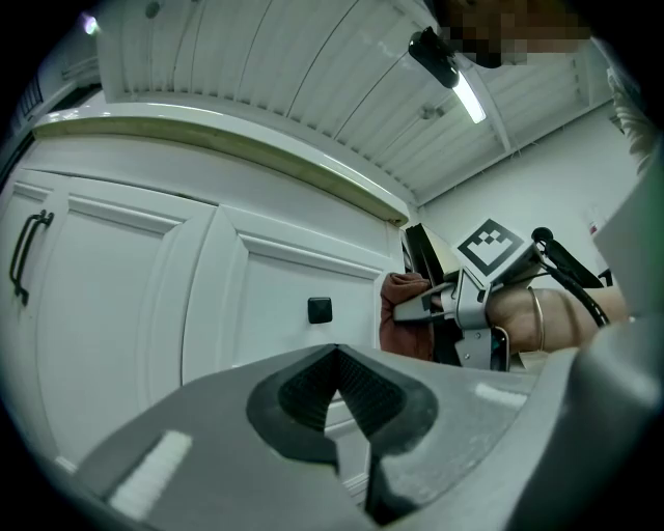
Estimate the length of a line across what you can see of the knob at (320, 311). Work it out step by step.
True span ≈ 3.2 cm
Edges: (320, 297), (320, 324)
Span in the image = 324 − 297 = 27 px
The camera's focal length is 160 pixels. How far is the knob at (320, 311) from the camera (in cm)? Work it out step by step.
Depth = focal length × true span / span in the image = 160 × 3.2 / 27 = 19.0 cm
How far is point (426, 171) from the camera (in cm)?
215.7
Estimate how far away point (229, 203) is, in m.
0.169
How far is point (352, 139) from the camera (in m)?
1.867
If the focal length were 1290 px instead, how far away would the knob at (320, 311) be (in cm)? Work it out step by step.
Depth = focal length × true span / span in the image = 1290 × 3.2 / 27 = 152.9 cm
